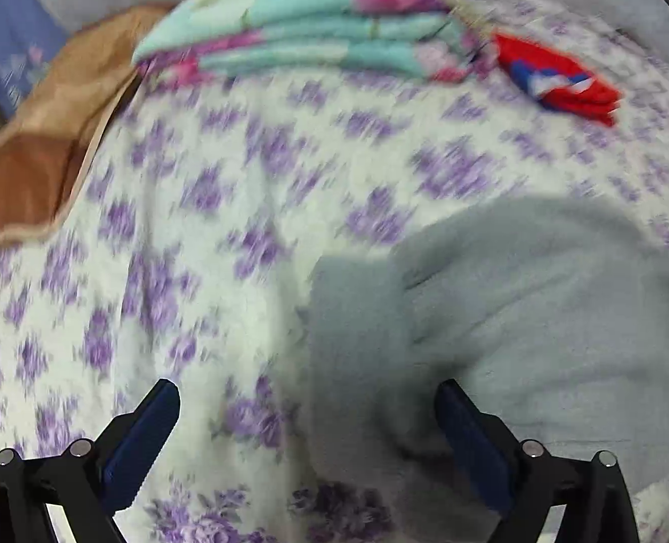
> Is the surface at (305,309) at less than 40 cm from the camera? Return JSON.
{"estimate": true}
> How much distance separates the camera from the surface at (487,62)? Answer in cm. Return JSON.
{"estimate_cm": 26.8}
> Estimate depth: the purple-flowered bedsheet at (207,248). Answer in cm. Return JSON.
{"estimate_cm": 20.1}
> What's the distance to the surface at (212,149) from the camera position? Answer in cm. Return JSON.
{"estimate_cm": 24.7}
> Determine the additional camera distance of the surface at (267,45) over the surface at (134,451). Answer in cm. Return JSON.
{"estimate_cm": 22.4}
